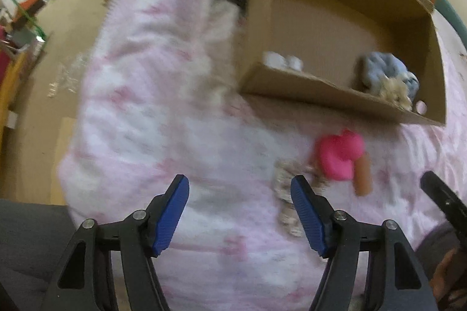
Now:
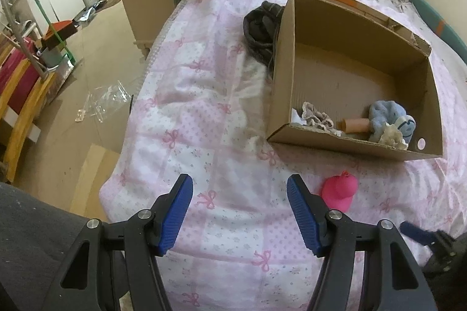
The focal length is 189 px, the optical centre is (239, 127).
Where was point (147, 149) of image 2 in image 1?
[96, 115]
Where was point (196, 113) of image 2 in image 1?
[149, 64]
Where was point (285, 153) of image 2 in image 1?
[262, 107]
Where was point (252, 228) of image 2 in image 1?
[222, 206]
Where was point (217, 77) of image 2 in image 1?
[179, 20]
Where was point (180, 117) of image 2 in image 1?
[131, 70]
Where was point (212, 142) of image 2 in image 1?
[168, 97]
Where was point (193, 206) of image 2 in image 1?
[149, 182]
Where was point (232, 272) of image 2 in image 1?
[202, 263]
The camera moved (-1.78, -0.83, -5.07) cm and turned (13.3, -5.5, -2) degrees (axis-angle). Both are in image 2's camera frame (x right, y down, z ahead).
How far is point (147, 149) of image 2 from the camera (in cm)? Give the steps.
Same point in image 1: (96, 115)
Lens distortion: too large to triangulate
Depth ≈ 22.4 cm
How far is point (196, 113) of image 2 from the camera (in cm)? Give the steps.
Same point in image 1: (149, 64)
Lens distortion: too large to triangulate
Depth ≈ 24.5 cm
